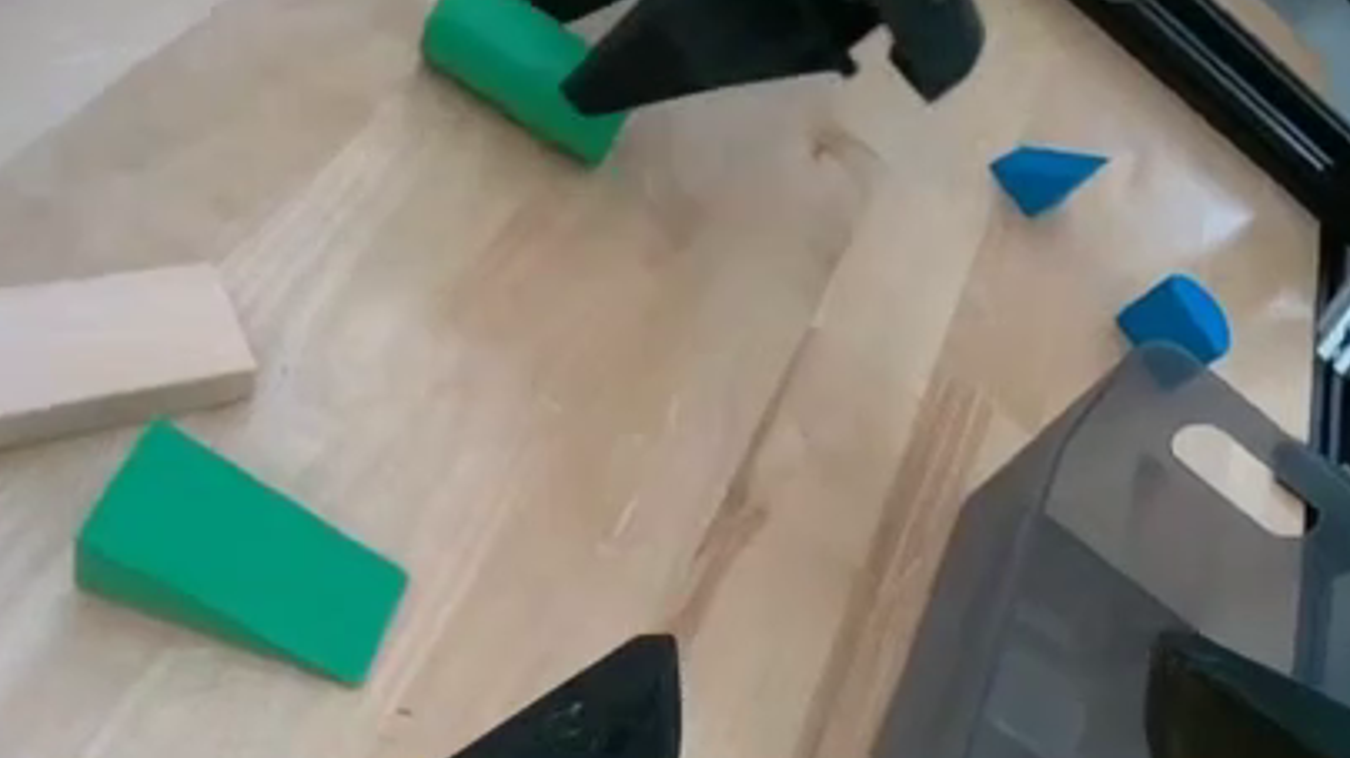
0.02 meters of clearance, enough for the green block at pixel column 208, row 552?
no

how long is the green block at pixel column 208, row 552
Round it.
about 0.06 meters

